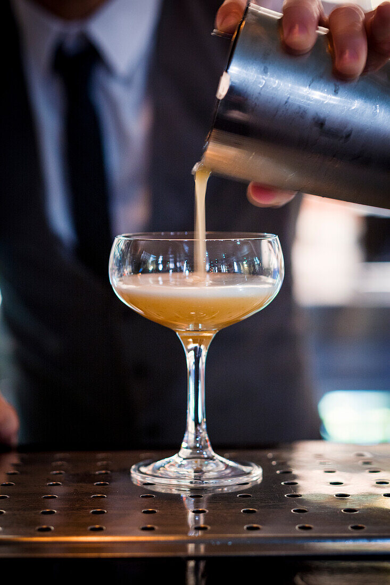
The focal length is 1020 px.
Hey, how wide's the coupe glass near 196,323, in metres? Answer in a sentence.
A gripper closing on the coupe glass near 196,323 needs an opening of about 0.09 metres.
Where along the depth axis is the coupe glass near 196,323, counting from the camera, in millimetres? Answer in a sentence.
The camera is separated from the coupe glass near 196,323 by 599 millimetres.
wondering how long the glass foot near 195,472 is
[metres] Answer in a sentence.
The actual length of the glass foot near 195,472 is close to 0.07 metres.
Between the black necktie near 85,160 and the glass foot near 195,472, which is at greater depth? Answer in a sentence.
Measured from the camera, the farther of the black necktie near 85,160 and the glass foot near 195,472 is the black necktie.
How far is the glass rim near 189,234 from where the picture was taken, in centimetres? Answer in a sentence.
The distance between the lens and the glass rim near 189,234 is 61 centimetres.
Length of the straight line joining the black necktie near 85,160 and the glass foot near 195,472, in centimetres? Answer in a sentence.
Measured point to point, the black necktie near 85,160 and the glass foot near 195,472 are 41 centimetres apart.
